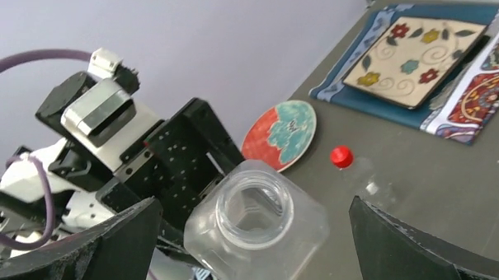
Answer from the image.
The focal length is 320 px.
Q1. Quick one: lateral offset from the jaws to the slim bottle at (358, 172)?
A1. 14.0 centimetres to the right

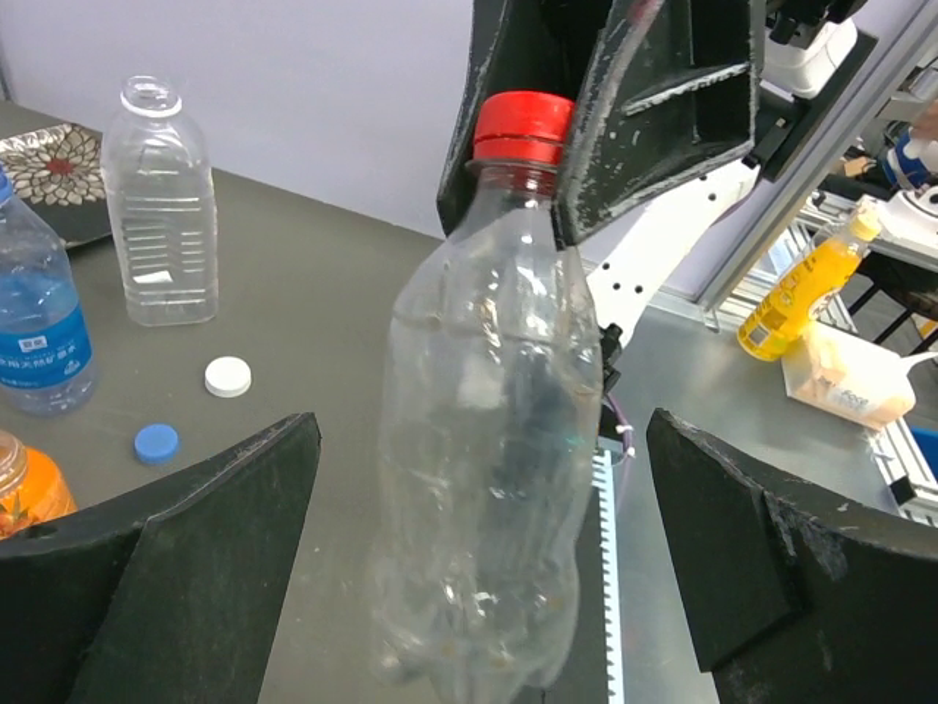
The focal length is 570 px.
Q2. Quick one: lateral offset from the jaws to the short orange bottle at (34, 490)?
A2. 27.5 centimetres to the left

